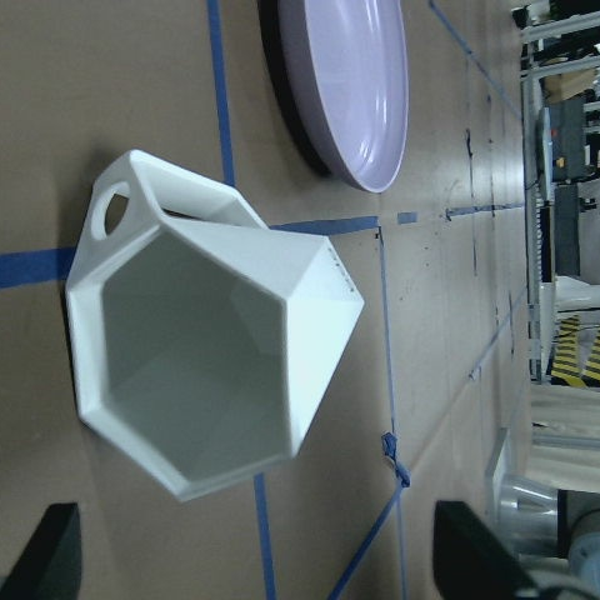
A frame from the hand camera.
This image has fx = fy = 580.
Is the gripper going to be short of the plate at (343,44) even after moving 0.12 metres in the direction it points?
yep
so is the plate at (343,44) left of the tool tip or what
nope
